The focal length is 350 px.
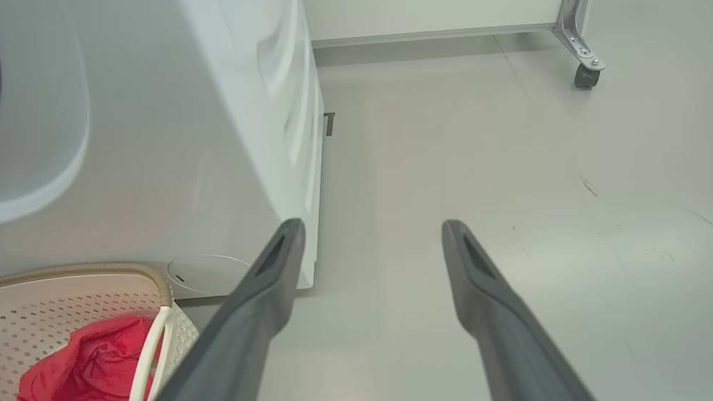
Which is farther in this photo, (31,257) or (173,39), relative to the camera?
(31,257)

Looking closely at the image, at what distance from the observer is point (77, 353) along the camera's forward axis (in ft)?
1.195

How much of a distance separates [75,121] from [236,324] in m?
0.285

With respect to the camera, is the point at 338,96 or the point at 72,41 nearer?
the point at 72,41

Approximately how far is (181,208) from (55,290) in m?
0.227

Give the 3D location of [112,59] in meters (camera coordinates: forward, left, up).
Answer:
(0.214, 0.151, 0.087)

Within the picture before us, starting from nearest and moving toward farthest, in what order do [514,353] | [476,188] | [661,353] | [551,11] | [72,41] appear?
[514,353] < [72,41] < [661,353] < [476,188] < [551,11]

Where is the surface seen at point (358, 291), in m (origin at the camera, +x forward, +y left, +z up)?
(0.494, -0.003, -0.127)

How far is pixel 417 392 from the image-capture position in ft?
1.323

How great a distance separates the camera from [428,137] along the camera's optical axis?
698mm

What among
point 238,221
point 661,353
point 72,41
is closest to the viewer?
point 72,41

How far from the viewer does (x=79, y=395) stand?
14.31 inches

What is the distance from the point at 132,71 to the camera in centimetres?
22.2

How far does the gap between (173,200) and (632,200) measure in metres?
0.648

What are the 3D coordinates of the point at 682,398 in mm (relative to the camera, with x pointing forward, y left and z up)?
(366, -355, -216)

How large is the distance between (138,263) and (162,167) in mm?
176

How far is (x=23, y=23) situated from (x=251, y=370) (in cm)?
27.6

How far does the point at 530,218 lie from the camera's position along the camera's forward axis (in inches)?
21.61

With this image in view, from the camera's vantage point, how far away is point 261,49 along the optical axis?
337 mm

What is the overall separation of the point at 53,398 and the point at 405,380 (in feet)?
1.191

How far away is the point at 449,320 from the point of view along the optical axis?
0.455 meters

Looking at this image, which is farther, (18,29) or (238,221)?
(238,221)

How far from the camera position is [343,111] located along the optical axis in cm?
77.8
